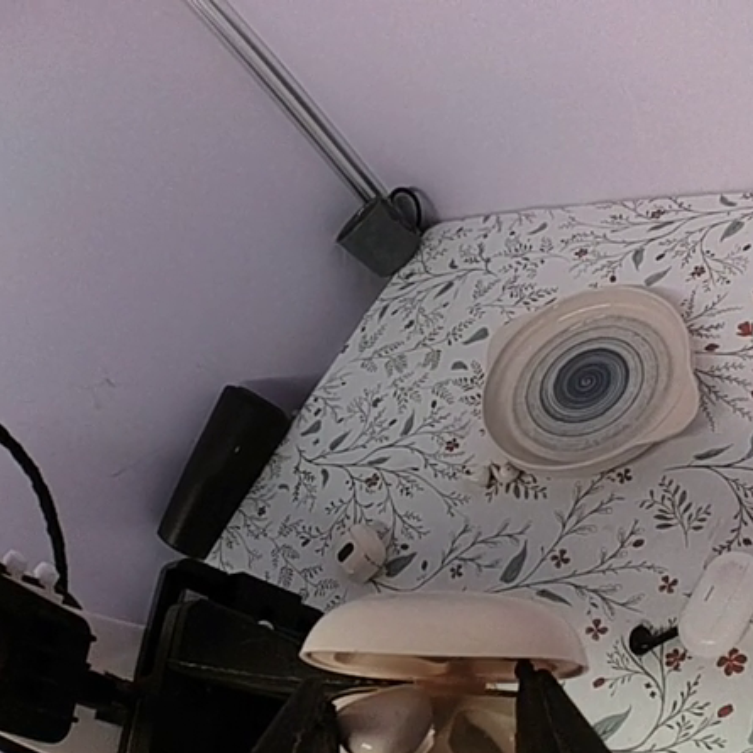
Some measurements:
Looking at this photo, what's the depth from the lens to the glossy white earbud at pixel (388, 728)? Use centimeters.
approx. 9.5 cm
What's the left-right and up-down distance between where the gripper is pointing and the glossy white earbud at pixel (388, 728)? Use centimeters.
left 0.7 cm, down 0.7 cm
